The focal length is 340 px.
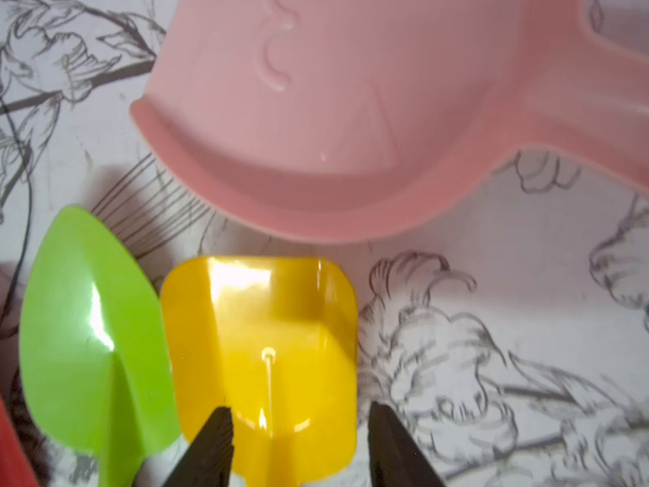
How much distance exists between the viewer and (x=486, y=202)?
128 mm

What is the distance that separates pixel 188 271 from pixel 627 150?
0.138m

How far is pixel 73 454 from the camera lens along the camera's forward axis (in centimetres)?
14.9

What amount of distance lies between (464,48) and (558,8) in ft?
0.087

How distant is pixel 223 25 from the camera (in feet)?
0.417

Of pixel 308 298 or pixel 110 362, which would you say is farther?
pixel 110 362

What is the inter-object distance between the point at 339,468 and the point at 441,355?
54 mm

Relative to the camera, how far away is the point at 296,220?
12.1 cm

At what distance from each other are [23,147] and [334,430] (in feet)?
0.559

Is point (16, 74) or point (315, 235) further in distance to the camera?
point (16, 74)

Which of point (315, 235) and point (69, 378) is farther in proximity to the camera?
point (69, 378)

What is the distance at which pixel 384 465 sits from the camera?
8.2 cm

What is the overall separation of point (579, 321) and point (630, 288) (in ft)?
0.063

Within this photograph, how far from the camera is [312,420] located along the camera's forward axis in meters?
0.126

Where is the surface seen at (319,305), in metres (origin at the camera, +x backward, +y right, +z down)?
(-0.113, -0.002, 0.019)

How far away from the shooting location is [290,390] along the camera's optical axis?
125 mm

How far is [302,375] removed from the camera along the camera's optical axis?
121 mm

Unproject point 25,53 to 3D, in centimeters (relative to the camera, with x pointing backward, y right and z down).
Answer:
(-13.6, -13.0, -7.7)

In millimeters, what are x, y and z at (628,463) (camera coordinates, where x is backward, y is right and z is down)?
(-132, 109, 74)

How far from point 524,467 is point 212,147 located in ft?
0.541

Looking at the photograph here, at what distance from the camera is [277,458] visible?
133 mm
